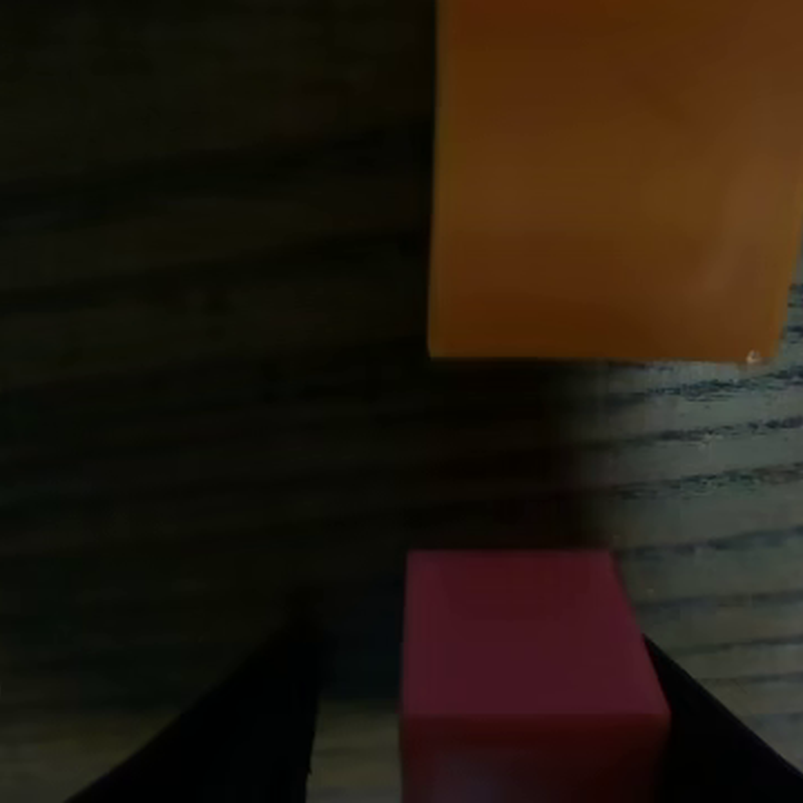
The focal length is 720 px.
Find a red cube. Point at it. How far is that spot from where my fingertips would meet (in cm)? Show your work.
Where the fingertips would meet: at (453, 669), depth ≈ 9.7 cm
Red cube: at (534, 699), depth ≈ 7.0 cm
Ahead = object depth − fingertip depth = 7.0 − 9.7 = -2.7 cm
Right of the fingertips ≈ 0.8 cm
Down from the fingertips ≈ -0.7 cm
Distance = √(ahead² + right² + down²) = √((-2.7)² + 0.8² + (-0.7)²) = 2.9 cm
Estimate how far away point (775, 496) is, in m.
0.09
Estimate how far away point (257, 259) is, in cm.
7.5
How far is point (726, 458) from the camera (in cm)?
8.6
